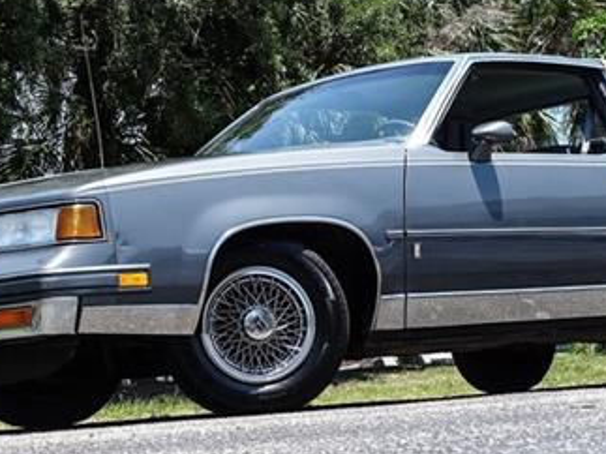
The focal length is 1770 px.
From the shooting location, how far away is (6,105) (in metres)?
17.9

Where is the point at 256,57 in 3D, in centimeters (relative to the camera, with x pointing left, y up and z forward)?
(51, 186, 1936)

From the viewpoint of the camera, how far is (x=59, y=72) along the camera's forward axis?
18.2 metres

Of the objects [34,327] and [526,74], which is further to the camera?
[526,74]

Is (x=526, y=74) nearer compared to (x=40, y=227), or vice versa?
(x=40, y=227)

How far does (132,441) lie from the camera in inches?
229

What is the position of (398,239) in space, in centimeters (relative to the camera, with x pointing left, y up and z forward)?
(-39, -5, 720)

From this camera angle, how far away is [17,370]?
689 cm

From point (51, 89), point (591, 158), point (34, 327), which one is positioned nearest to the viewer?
point (34, 327)

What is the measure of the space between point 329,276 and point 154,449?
175cm

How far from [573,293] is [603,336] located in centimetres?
44

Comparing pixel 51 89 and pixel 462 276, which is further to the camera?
pixel 51 89

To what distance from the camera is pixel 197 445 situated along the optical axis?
17.8 ft

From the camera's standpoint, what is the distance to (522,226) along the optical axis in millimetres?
7538

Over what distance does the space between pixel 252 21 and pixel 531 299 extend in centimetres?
1205

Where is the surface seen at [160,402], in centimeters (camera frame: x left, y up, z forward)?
(110, -135, 1376)

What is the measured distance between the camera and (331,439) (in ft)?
17.3

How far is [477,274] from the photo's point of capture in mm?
7393

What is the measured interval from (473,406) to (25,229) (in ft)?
6.03

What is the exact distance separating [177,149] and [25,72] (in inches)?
88.2

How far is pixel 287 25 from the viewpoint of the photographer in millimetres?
19842

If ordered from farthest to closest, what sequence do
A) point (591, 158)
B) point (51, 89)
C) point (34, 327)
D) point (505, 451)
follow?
point (51, 89)
point (591, 158)
point (34, 327)
point (505, 451)

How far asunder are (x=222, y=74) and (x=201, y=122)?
993 millimetres
